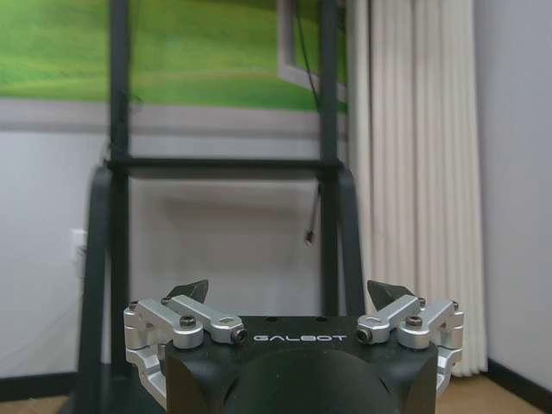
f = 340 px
The depth of the pleated curtain located at [414, 172] is 92 centimeters.
Along the camera's viewing axis, the point at [462, 274] is 93 centimeters out.
The range from the camera to the point at [520, 196] is 86 centimeters.
Measured point to point, the pleated curtain located at [414, 172] and the point at [520, 196] are 27 centimeters apart.
The point at [411, 254] and the point at [474, 263] sit about 20 centimeters from each other.
As the crow flies, the point at [50, 255] to the point at [257, 182] is 59 centimeters.
Seen from the camera, the point at [411, 254] lies at a depth of 91 centimeters.
